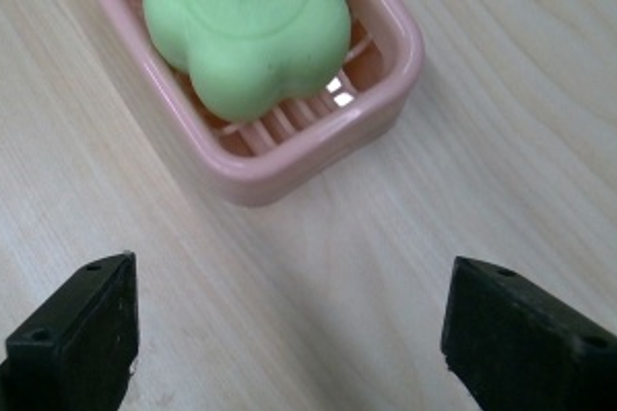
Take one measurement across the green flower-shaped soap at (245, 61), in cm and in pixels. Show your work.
Physical size ≈ 5.5 cm
Opposite edges: (168, 61), (343, 61)
Size in pixels = 343 - 168 = 175 px
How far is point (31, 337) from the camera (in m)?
0.065
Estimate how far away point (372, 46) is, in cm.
15.7
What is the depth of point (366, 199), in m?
0.171
